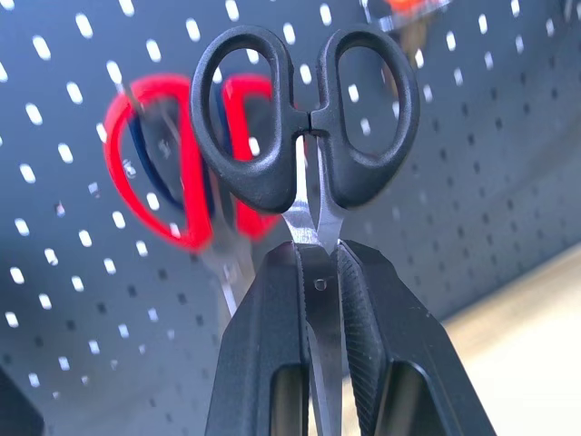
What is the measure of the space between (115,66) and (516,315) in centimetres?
34.1

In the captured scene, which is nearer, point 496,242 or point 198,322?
point 198,322

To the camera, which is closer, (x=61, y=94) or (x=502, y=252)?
(x=61, y=94)

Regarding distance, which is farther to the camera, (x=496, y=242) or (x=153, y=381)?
(x=496, y=242)

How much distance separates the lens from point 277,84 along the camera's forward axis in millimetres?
88

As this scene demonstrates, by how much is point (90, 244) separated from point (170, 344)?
92 millimetres

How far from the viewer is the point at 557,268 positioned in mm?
319

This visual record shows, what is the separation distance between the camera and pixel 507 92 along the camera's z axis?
24.1 centimetres

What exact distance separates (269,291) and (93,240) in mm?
173

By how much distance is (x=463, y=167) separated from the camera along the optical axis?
0.259 metres

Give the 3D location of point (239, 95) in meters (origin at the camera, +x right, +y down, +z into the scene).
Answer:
(-0.023, -0.058, 0.164)

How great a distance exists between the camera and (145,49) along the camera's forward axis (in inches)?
6.94

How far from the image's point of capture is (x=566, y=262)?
0.320 meters

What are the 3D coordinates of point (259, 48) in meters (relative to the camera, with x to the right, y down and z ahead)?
(-0.008, -0.044, 0.091)

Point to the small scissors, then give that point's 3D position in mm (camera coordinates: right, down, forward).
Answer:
(303,117), at (3, -25, 87)

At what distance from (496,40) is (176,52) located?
0.638ft

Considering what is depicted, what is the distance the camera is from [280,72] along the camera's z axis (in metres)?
0.088

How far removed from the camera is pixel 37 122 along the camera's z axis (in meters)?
0.177
